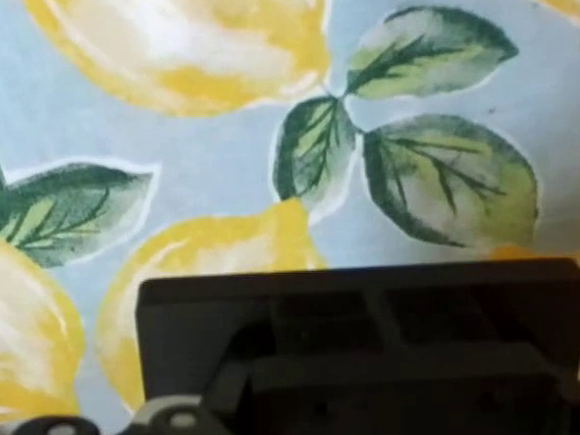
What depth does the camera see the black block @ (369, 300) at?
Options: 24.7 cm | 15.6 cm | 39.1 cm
15.6 cm
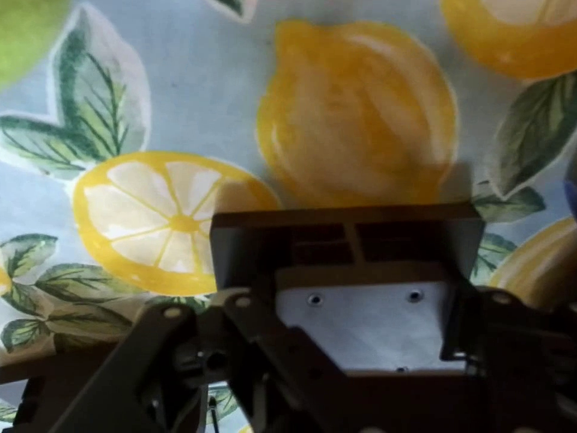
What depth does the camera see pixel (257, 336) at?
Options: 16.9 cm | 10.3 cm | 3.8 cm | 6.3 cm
10.3 cm
